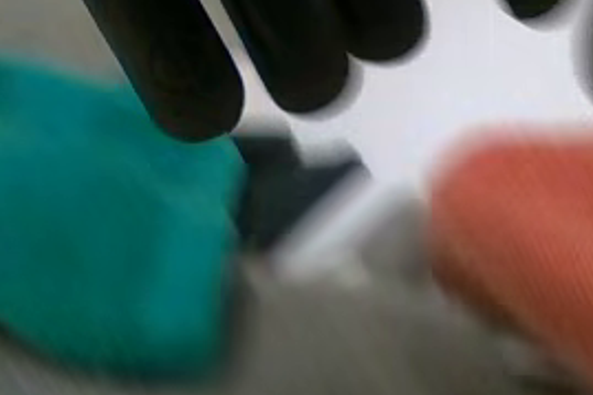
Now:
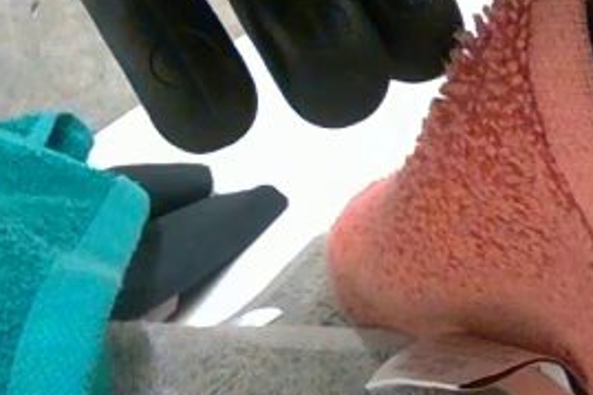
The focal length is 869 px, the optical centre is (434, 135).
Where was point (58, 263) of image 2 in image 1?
[176, 207]
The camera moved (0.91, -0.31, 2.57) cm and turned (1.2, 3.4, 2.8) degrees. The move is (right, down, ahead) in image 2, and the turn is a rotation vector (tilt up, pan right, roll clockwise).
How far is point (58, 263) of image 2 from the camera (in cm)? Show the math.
Match in image 1: (176, 207)
Lens distortion: small
Corrected for the turn = (176, 207) rotated by (-1.2, -3.4, -2.8) degrees = (123, 241)
Disparity in x = 123 − 58 = 65 px
Pixels from centre = 123 − 434 = -311 px
Depth = (focal length × move right − pixels from centre × move ahead) ÷ disparity = (869 × 0.91 − (-311) × 2.57) ÷ 65 = (790.79 − (-799.27)) ÷ 65 = 1590.06 ÷ 65 = 24.5 cm
